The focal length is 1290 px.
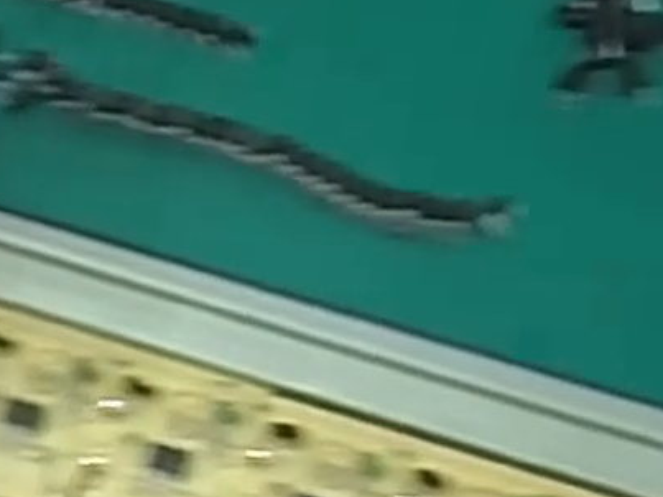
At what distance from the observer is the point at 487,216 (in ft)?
1.02

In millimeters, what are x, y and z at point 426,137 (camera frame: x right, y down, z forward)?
(24, -28, 321)

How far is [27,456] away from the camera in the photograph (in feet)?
0.98

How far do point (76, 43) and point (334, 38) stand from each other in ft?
0.22

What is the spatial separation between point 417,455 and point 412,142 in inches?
2.98

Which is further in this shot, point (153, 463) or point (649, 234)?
point (649, 234)

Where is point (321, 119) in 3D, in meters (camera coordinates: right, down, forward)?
(-0.002, -0.033, 0.327)

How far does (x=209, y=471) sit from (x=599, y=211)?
116 millimetres

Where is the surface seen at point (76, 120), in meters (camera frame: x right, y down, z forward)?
(-0.063, -0.031, 0.314)

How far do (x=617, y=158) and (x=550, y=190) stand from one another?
0.02 m

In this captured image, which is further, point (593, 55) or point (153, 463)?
point (593, 55)

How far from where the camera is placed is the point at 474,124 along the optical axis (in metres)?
0.32

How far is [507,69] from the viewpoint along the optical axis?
1.054ft

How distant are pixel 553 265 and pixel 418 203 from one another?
0.136ft

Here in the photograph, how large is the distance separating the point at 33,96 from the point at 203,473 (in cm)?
9.9

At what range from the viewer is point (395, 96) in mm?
325

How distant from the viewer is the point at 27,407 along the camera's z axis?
0.986 ft

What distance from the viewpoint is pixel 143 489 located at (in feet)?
0.97

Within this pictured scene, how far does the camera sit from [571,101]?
12.86 inches

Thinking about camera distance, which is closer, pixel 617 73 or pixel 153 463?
pixel 153 463

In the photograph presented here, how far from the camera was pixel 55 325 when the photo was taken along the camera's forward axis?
30.9 cm
